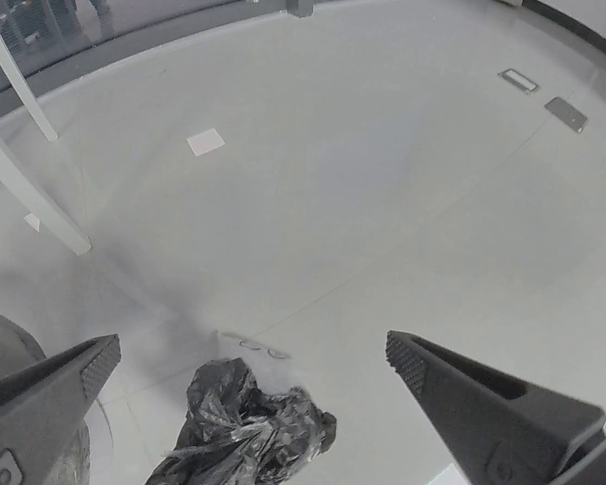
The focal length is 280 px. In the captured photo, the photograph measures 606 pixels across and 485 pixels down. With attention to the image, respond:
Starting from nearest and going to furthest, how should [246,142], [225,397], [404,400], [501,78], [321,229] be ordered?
[225,397] < [404,400] < [321,229] < [246,142] < [501,78]

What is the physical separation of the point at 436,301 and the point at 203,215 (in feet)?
1.09

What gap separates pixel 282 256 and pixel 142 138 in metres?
0.37

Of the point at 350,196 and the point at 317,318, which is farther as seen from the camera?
the point at 350,196

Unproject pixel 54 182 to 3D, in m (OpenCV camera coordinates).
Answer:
(-0.472, -0.101, 0.406)

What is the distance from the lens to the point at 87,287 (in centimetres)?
32.1

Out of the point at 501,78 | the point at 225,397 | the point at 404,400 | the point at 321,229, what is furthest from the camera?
the point at 501,78

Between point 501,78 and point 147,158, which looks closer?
point 147,158

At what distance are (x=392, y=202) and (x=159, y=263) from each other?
341 mm

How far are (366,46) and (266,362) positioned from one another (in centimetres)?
82.1

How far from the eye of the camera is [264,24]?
778 mm

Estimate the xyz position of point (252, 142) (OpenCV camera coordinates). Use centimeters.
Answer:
(-8.6, -17.4, 47.1)

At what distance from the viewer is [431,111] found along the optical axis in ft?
1.77

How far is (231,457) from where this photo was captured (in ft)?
0.44

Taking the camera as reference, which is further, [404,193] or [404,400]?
[404,193]

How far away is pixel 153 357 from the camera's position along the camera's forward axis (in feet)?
0.96

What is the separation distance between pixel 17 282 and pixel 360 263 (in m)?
0.51

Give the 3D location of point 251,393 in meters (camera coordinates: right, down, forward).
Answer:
(-0.028, 0.090, 0.160)

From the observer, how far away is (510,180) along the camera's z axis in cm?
45.2

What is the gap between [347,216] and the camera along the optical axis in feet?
1.31

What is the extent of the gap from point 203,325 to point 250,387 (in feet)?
0.55

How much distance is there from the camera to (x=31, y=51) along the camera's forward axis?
48.8 centimetres

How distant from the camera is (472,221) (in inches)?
15.99
